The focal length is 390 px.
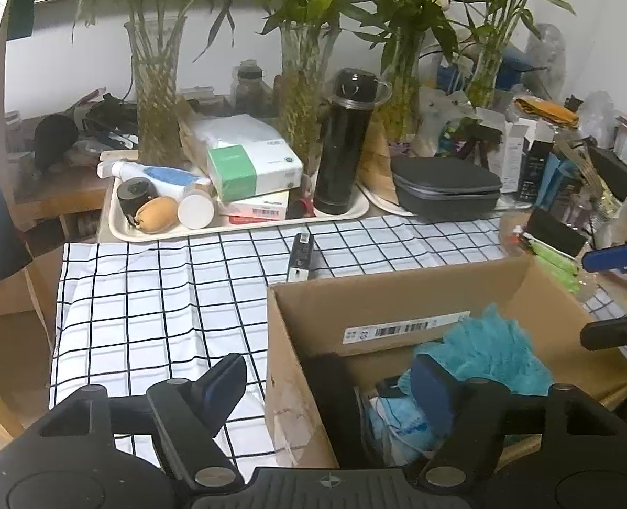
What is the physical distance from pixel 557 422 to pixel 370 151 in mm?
630

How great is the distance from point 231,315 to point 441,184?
0.413m

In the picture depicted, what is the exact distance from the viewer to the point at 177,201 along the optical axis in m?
0.558

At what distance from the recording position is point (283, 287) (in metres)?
0.259

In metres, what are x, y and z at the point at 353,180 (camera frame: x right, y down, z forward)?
(0.065, -0.122, 0.628)

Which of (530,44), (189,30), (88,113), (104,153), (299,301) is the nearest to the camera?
(299,301)

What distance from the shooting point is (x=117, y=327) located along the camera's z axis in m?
0.404

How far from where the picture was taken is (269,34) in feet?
3.403

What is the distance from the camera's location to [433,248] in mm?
610

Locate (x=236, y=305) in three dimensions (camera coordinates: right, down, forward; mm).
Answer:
(-93, 61, 461)

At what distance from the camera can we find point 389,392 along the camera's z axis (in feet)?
1.154

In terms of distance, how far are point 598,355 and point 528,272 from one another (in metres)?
0.110

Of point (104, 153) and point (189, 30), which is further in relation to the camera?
point (189, 30)

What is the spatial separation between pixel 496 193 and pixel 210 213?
0.504 metres

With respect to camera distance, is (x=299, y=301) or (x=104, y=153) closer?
(x=299, y=301)

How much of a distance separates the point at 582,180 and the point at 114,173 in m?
0.898

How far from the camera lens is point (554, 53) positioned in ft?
3.772

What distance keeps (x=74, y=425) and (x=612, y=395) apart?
34.4cm

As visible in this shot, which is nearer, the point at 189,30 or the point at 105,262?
the point at 105,262

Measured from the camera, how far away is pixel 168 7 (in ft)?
1.567

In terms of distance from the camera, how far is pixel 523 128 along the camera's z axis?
2.336 ft

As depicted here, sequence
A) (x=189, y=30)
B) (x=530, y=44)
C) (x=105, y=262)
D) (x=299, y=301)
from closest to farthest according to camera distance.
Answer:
1. (x=299, y=301)
2. (x=105, y=262)
3. (x=189, y=30)
4. (x=530, y=44)

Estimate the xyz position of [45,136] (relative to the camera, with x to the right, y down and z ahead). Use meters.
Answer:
(-0.639, -0.288, 0.732)
